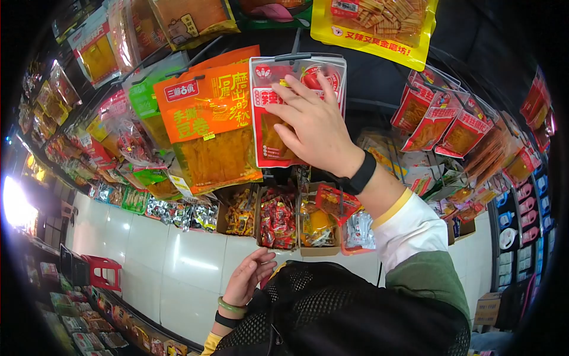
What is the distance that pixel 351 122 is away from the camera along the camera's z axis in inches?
25.41

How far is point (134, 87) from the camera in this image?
0.248 m

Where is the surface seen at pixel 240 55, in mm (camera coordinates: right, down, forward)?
(-78, -213, 263)

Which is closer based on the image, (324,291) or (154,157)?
(324,291)

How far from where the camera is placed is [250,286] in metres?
0.362

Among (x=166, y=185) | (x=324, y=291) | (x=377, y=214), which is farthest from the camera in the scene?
(x=166, y=185)

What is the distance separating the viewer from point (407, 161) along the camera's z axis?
52.0 cm

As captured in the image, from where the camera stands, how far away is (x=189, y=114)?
0.892 ft

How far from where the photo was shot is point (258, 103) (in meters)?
0.290

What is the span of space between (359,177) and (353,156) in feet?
0.097

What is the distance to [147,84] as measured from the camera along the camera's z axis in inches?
9.93

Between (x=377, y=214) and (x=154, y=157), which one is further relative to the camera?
(x=154, y=157)

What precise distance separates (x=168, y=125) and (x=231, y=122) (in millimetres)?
119

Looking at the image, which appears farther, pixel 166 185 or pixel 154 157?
pixel 166 185

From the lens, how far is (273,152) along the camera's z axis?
36.7cm

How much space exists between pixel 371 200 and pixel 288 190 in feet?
2.916

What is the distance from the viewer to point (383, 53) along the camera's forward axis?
0.601ft

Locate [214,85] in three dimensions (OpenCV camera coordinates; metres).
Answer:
(-0.116, -0.152, 0.260)

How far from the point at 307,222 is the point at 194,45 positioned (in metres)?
1.075

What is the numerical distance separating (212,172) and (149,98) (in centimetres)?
21.8

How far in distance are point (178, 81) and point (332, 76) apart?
248 mm

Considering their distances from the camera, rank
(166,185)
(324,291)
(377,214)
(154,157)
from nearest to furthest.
(324,291), (377,214), (154,157), (166,185)

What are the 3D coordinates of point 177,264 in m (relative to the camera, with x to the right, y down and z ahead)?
(-2.933, 2.392, 3.944)
